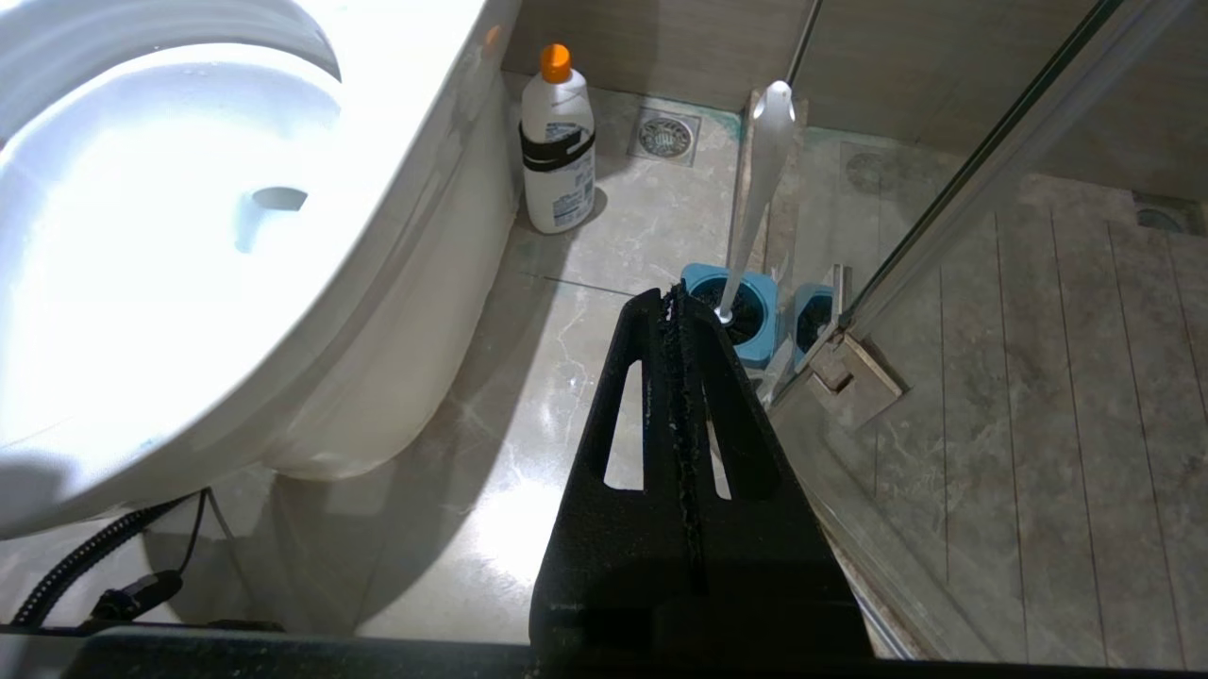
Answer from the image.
the white bottle camera distance (cm) ... 63.4
object width the white bottle (cm) ... 8.0
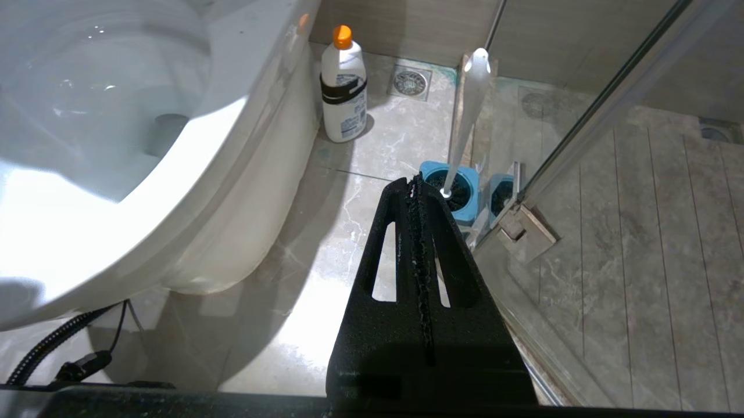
the orange cap at column 342, row 32 camera distance (cm) ... 60.7
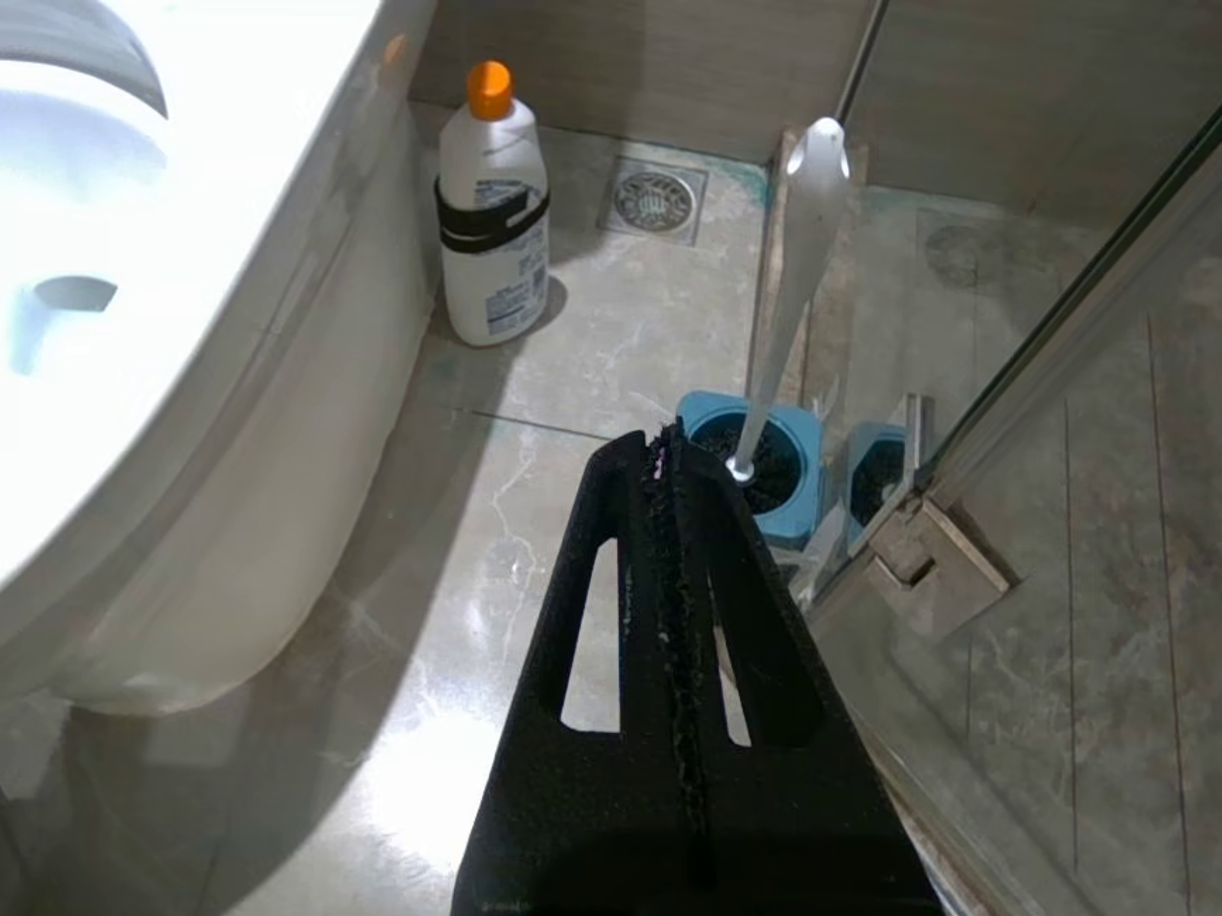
the white bottle camera distance (cm) ... 64.0
